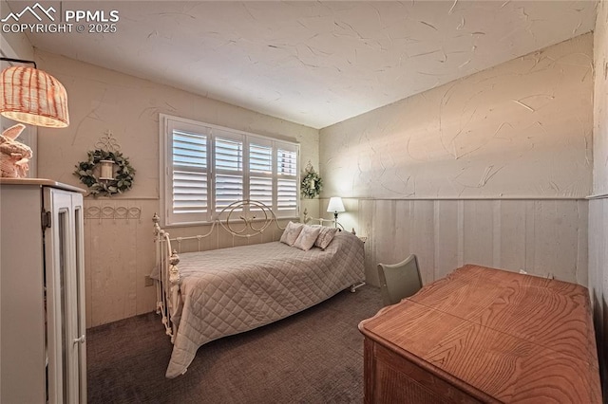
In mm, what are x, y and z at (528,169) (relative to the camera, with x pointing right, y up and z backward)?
(2066, 301, -2111)

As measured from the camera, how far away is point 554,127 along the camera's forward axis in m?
1.98

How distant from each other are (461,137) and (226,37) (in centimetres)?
251

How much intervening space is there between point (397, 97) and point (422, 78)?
464mm

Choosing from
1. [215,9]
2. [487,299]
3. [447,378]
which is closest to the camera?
[447,378]

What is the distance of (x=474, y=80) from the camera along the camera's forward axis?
2.40 metres

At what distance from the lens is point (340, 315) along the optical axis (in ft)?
8.04

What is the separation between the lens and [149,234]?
2523 millimetres

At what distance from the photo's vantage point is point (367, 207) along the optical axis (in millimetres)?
3416

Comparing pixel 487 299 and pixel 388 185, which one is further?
pixel 388 185

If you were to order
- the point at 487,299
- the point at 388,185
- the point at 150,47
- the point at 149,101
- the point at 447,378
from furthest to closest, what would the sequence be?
the point at 388,185 → the point at 149,101 → the point at 150,47 → the point at 487,299 → the point at 447,378

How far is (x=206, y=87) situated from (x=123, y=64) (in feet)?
2.51

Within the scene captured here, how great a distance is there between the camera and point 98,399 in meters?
1.41

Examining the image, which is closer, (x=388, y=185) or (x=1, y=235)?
(x=1, y=235)

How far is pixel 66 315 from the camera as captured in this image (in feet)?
2.91

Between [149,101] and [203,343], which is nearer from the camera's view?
[203,343]

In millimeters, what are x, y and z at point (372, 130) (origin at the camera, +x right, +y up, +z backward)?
(1007, 1049, -3357)

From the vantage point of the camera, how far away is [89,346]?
74.8 inches

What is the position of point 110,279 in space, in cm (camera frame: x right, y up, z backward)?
(-193, -77, -229)

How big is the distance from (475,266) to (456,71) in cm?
197

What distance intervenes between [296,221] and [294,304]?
1695 millimetres

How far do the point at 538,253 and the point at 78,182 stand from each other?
4.29 metres

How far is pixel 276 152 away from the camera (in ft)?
11.8
